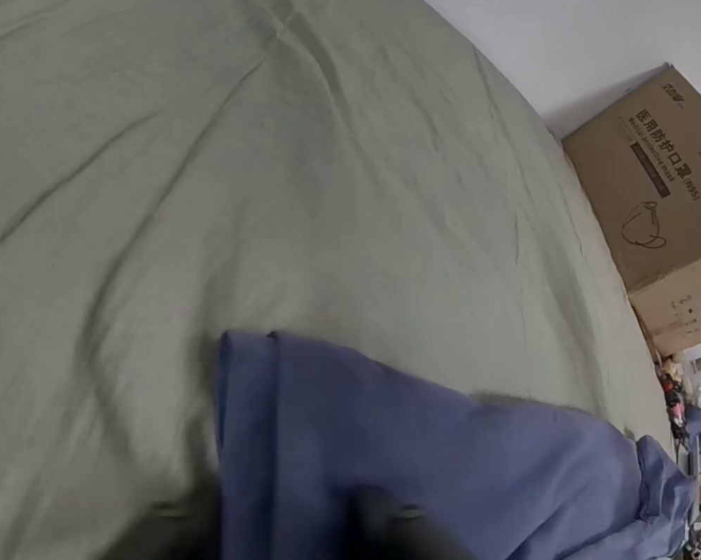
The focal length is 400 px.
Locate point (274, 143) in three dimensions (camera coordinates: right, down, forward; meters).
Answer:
(-0.035, -0.066, 0.182)

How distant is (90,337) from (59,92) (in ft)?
0.341

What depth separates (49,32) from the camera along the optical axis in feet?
0.407

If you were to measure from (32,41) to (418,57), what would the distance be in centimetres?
42.1

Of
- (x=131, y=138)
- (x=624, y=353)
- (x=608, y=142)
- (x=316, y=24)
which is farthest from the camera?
(x=608, y=142)

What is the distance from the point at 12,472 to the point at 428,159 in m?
0.301

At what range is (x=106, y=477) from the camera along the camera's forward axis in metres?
0.079

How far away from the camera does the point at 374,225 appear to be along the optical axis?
205mm

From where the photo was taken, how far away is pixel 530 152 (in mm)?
604

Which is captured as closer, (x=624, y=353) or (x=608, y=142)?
(x=624, y=353)

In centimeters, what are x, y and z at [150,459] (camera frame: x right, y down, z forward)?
(-5.2, 4.8, 8.9)

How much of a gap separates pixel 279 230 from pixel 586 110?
52.24 inches

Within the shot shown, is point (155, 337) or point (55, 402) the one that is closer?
point (55, 402)

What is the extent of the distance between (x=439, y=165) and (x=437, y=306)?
0.139 meters

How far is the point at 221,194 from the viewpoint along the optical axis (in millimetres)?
146

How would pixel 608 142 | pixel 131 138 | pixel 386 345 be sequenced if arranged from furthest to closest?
pixel 608 142, pixel 386 345, pixel 131 138

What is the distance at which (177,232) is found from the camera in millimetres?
126

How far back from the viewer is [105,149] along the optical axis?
12.0cm

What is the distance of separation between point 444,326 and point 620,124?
3.997 feet

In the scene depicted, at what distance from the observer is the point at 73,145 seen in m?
0.113

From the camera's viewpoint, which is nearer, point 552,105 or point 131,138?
point 131,138

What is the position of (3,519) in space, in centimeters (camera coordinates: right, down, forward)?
(-8.0, 5.5, 5.6)

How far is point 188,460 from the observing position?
0.095 meters
